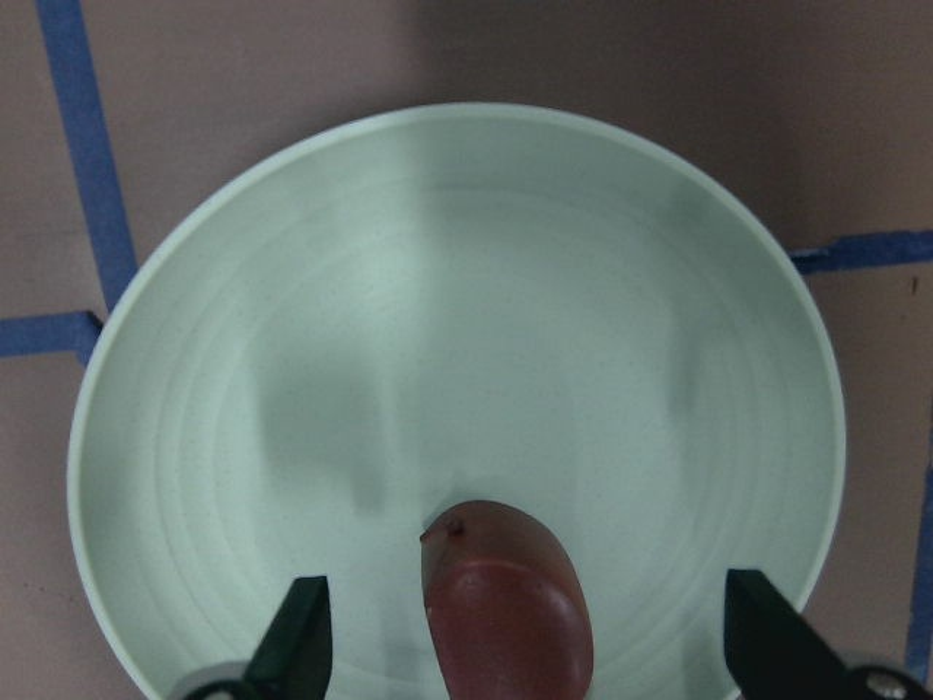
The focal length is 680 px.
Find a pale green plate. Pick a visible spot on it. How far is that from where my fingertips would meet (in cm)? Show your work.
Where the fingertips would meet: pixel (522, 595), depth ≈ 16.0 cm
Pale green plate: pixel (439, 306), depth ≈ 18.1 cm
Forward = object depth − fingertip depth = 18.1 − 16.0 = 2.1 cm
Right of the fingertips ≈ -2.1 cm
Down from the fingertips ≈ -7.0 cm
Distance = √(forward² + right² + down²) = √(2.1² + (-2.1)² + (-7.0)²) = 7.6 cm
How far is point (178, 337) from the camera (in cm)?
16.4
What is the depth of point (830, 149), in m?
0.188
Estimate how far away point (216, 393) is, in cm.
17.6
